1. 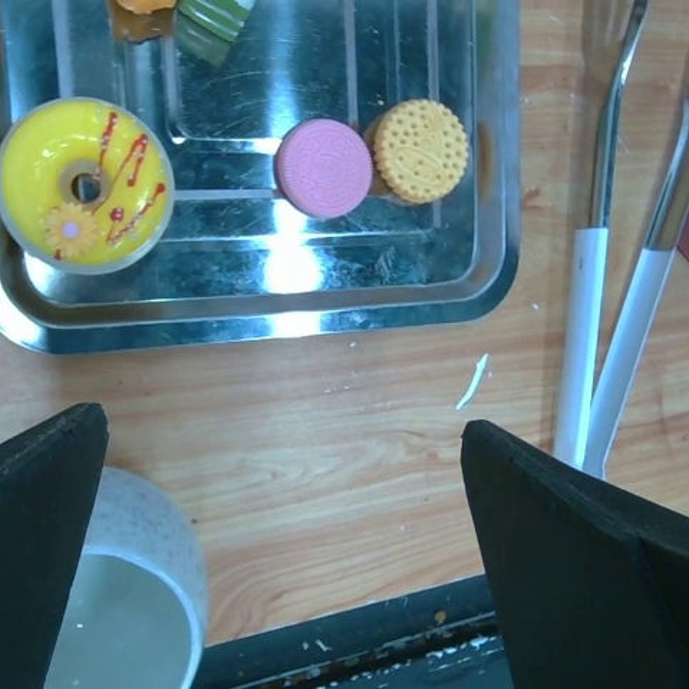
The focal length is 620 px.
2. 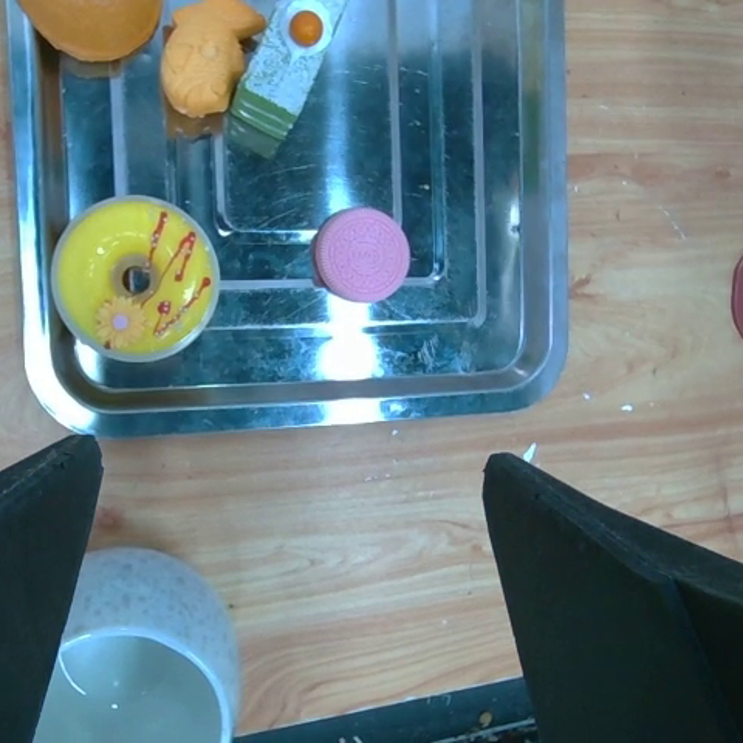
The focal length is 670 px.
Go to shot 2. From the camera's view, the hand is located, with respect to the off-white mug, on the right.
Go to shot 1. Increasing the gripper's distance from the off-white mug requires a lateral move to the right.
